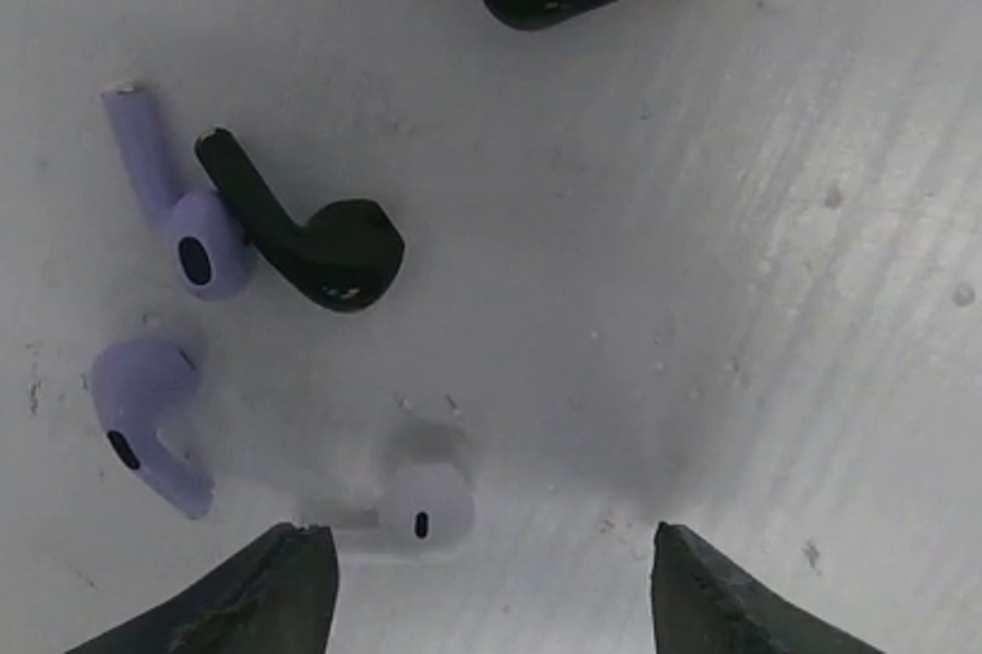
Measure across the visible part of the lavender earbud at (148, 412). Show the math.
True size ≈ 2.5 cm
Edge pixels: (140, 338), (158, 493)
Apparent size = √((158 − 140)² + (493 − 338)²) = 156 px
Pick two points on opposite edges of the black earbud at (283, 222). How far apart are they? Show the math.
True size ≈ 2.7 cm
Edge pixels: (218, 191), (393, 276)
Apparent size = √((393 − 218)² + (276 − 191)²) = 195 px
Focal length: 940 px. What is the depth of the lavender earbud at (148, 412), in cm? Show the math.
Distance = focal length × true size ÷ apparent size = 940 × 2.5 ÷ 156 = 15.1 cm
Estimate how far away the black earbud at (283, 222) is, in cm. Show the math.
Distance = focal length × true size ÷ apparent size = 940 × 2.7 ÷ 195 = 13.0 cm
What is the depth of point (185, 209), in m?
0.13
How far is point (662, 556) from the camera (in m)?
0.14
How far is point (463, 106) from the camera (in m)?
0.13
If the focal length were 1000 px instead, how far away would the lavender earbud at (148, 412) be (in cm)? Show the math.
Distance = focal length × true size ÷ apparent size = 1000 × 2.5 ÷ 156 = 16.0 cm
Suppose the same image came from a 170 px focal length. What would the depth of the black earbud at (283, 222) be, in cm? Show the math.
Distance = focal length × true size ÷ apparent size = 170 × 2.7 ÷ 195 = 2.4 cm
